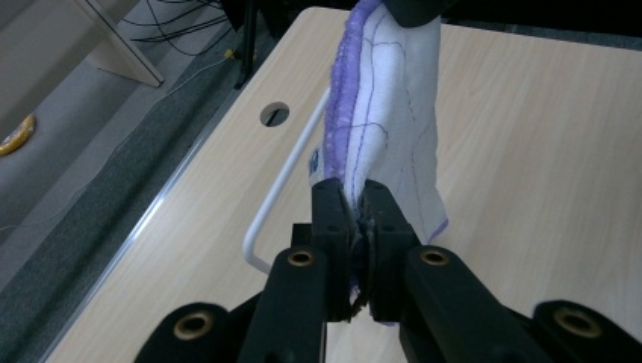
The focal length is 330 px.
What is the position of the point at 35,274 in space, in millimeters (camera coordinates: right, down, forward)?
(-1111, 361, 1270)

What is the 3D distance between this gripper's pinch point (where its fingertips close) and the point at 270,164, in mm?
374

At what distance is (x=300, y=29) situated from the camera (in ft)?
1.959

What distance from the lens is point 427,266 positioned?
0.067 metres

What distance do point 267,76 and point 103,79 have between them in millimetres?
1679

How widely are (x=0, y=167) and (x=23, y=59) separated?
2.586ft

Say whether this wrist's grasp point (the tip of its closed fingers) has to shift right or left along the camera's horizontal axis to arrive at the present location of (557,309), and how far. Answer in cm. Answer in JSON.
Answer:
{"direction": "right", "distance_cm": 3.2}

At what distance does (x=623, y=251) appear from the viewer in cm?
32.8

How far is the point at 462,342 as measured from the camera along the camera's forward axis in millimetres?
48

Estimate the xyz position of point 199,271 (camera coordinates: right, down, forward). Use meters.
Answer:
(-0.158, 0.117, 0.425)

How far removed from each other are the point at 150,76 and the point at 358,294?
1801 millimetres

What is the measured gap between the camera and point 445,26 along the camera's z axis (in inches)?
20.22

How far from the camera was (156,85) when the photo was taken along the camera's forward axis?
1634 millimetres

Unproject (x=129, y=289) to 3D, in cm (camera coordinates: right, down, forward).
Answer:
(-25.6, 14.5, 43.7)

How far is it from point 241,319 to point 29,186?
196.2 cm

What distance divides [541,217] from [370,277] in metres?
0.364

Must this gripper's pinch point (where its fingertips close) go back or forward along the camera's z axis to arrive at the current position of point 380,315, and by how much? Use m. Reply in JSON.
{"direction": "back", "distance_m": 0.035}

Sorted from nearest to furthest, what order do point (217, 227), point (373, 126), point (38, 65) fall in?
point (373, 126) < point (217, 227) < point (38, 65)

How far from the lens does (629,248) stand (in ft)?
1.077

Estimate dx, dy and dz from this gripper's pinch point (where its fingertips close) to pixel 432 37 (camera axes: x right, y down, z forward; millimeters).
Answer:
(41, -73, 34)

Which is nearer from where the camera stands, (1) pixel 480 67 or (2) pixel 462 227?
(2) pixel 462 227

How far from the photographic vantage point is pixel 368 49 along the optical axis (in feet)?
0.389

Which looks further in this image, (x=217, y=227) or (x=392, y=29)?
(x=217, y=227)

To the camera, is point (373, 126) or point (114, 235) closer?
point (373, 126)

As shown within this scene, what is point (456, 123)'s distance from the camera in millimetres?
437

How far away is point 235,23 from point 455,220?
4.701 feet

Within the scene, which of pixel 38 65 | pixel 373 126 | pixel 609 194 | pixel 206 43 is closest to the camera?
pixel 373 126
